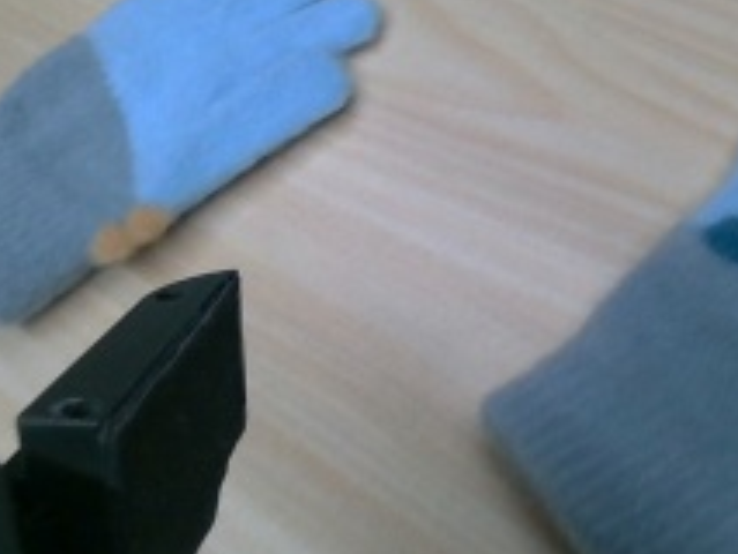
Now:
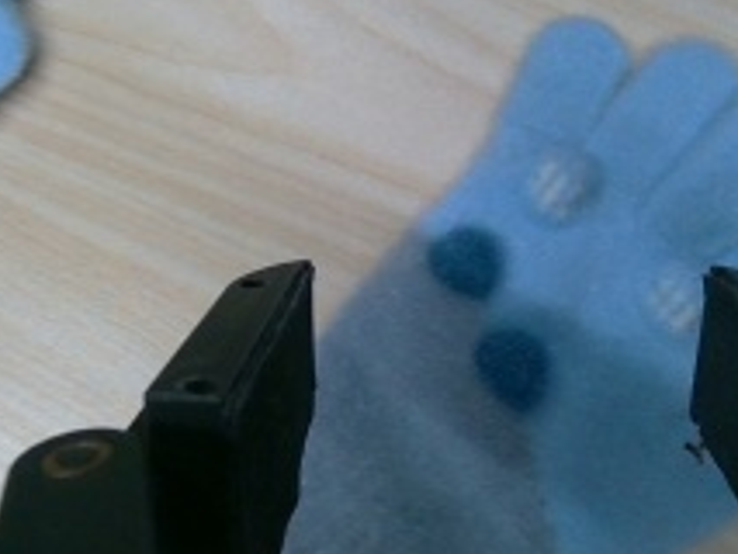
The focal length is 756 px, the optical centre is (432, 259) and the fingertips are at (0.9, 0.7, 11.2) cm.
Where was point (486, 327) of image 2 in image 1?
out of view
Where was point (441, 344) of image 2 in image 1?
[721, 304]
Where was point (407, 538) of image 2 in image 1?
[692, 464]
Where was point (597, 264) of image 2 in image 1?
out of view
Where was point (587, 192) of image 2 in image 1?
out of view
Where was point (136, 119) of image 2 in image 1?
[432, 146]
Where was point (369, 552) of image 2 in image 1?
[654, 475]
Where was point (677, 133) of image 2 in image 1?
out of view
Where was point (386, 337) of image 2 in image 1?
[668, 298]
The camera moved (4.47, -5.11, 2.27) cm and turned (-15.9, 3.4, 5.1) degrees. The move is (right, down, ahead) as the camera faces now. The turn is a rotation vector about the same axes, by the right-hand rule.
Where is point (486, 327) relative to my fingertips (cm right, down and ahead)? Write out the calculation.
In image 1: out of view, so can't triangulate
Depth ≈ 12.4 cm
Right of the camera = (x - centre x) · depth / focal length = (486 - 432) · 12.4 / 756 = 0.9 cm
Down from the camera = (y - centre y) · depth / focal length = (327 - 259) · 12.4 / 756 = 1.1 cm
From the fingertips = (right, down, depth) - fingertips = (0.9, 1.1, 12.4) - (0.9, 0.7, 11.2) = (0.0, 0.4, 1.2) cm
Between the fingers? maybe
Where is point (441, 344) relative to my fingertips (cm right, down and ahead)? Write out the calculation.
In image 1: (721, 304)
Lens distortion: small
With the camera's turn undone = (721, 304) rotated by (15.9, -3.4, -5.1) degrees = (671, 69)
Parallax in y = 69 - 344 = -275 px
Pixels from centre = 69 - 259 = -190 px
Depth = (focal length · move down - pixels from centre · move ahead) / parallax = (756 · (-5.11) - (-190) · 2.27) / (-275) = (-3863.16 - (-431.3)) / (-275) = -3431.86 / (-275) = 12.5 cm
Right of the camera = (x - centre x) · depth / focal length = (441 - 432) · 12.5 / 756 = 0.1 cm
Down from the camera = (y - centre y) · depth / focal length = (344 - 259) · 12.5 / 756 = 1.4 cm
From the fingertips = (right, down, depth) - fingertips = (0.1, 1.4, 12.5) - (0.9, 0.7, 11.2) = (-0.8, 0.7, 1.3) cm
Between the fingers? maybe
